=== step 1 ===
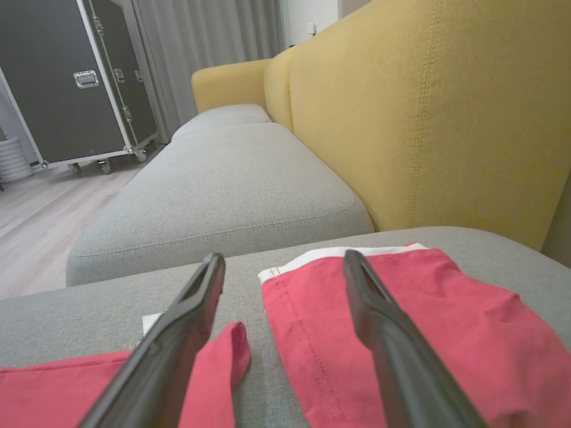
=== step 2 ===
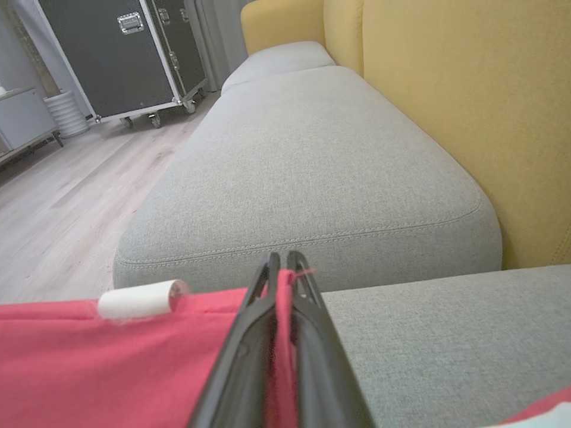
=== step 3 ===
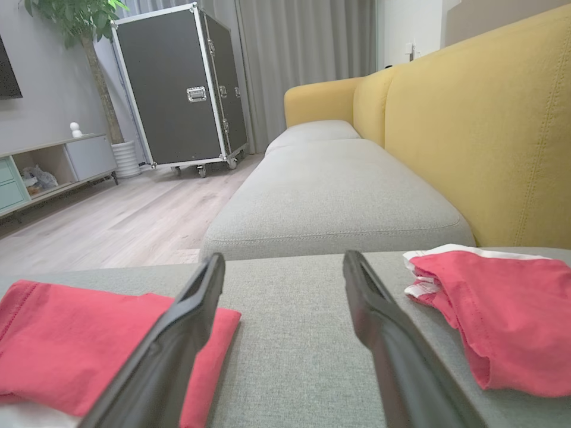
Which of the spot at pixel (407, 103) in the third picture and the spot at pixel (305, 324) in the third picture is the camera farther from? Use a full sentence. As for the spot at pixel (407, 103) in the third picture and the spot at pixel (305, 324) in the third picture, the farther away is the spot at pixel (407, 103) in the third picture.
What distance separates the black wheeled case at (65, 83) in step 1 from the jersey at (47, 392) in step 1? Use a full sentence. The distance of the black wheeled case at (65, 83) in step 1 from the jersey at (47, 392) in step 1 is about 101.5 inches.
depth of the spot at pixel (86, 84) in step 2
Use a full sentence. The distance between the lens and the spot at pixel (86, 84) in step 2 is 84.9 inches.
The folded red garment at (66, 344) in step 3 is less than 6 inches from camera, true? nope
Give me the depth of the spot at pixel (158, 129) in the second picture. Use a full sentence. Along the camera's viewing axis, the spot at pixel (158, 129) in the second picture is 90.3 inches out.
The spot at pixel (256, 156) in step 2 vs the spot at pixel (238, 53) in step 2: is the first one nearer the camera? yep
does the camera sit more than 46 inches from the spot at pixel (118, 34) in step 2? yep
